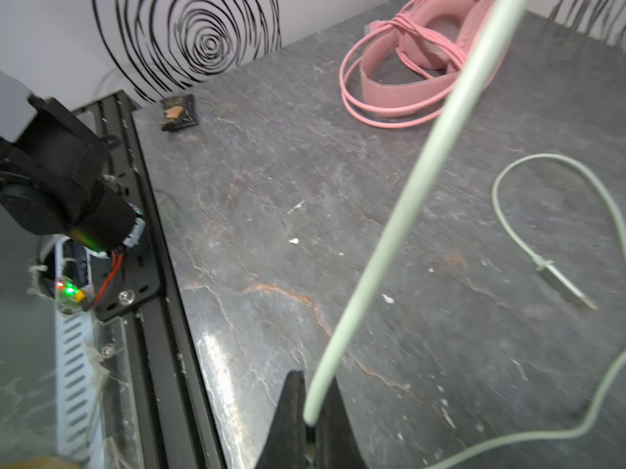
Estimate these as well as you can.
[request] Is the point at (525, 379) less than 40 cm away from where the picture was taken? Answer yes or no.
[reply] yes
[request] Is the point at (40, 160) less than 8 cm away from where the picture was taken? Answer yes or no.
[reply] no
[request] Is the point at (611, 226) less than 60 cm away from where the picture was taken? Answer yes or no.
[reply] yes
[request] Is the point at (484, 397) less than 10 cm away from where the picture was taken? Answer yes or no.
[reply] no
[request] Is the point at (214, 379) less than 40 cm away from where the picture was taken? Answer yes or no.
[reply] yes
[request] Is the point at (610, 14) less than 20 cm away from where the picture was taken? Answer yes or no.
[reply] no
